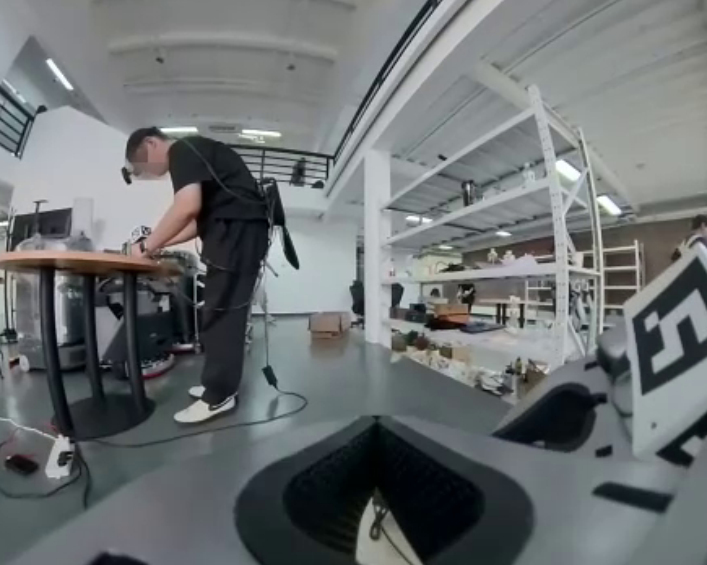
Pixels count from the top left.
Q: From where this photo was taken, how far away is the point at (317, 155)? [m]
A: 4.948 metres
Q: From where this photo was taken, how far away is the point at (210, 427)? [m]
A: 0.945 metres
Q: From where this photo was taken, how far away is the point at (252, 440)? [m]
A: 0.886 metres
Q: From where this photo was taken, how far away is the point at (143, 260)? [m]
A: 0.826 metres
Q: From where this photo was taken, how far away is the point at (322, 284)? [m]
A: 5.941 metres
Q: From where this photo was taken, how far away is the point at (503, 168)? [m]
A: 1.637 metres
